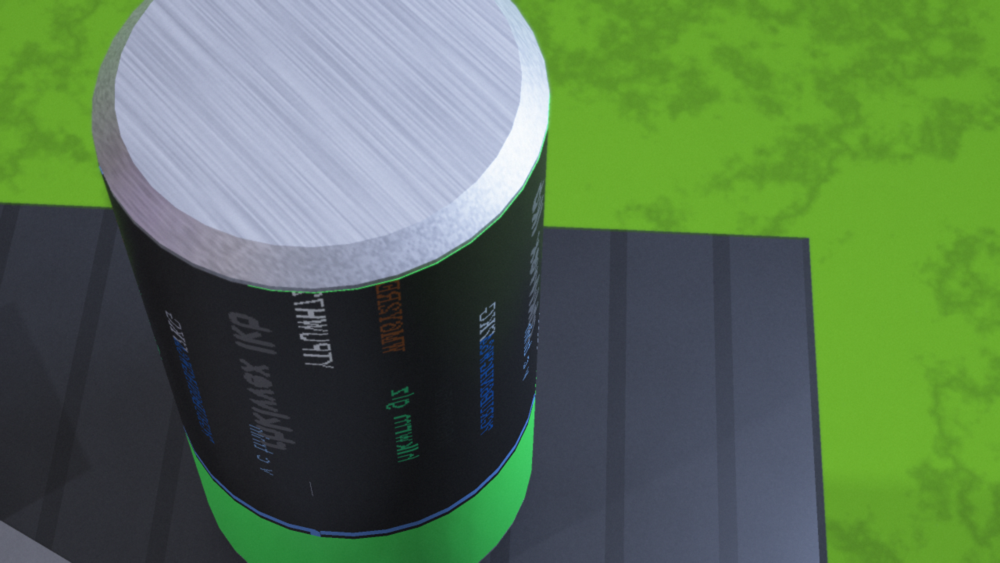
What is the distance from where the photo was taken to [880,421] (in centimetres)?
106.7

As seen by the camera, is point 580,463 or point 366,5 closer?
point 366,5

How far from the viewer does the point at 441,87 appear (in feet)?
0.797

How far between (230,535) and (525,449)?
0.193 feet

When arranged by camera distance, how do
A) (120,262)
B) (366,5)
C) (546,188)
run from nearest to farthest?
1. (366,5)
2. (120,262)
3. (546,188)

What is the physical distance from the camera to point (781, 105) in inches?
47.27

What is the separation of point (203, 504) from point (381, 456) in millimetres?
81

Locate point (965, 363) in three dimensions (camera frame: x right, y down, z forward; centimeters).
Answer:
(29.7, 5.2, 109.0)

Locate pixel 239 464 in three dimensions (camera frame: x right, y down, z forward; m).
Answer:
(-0.044, 0.031, 0.286)

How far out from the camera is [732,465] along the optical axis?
1.137 feet

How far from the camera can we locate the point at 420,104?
0.241 m

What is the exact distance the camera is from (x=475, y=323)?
254 mm

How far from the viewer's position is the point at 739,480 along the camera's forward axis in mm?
345

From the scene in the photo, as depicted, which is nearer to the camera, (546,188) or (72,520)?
(72,520)

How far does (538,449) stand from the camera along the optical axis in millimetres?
348

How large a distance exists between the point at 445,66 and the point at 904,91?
1.012 m

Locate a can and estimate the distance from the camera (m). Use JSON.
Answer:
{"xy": [338, 261], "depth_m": 0.229}
